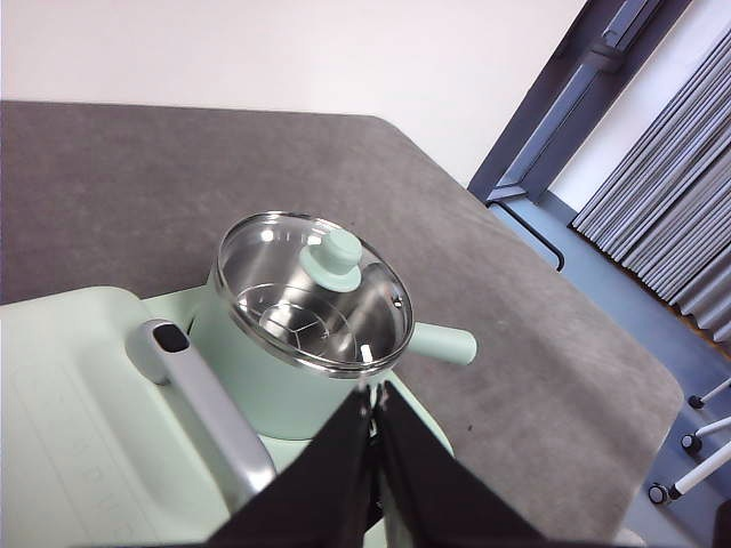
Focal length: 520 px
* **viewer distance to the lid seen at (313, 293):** 37.8 cm
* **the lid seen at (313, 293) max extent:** 15.0 cm
